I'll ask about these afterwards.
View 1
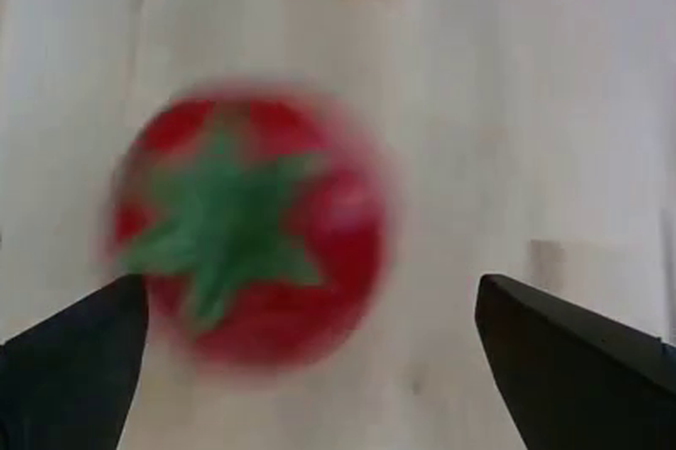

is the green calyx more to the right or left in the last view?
Left.
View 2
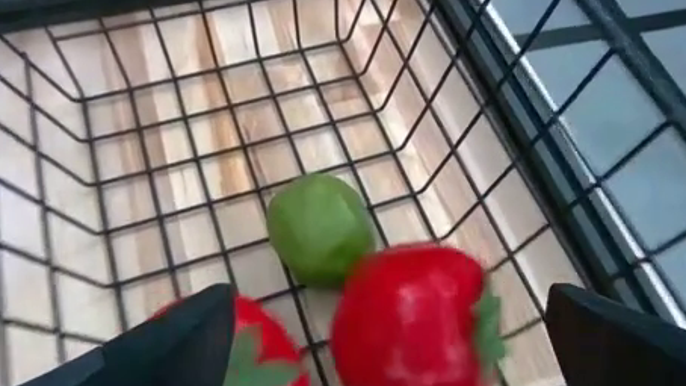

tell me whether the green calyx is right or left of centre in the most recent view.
Right.
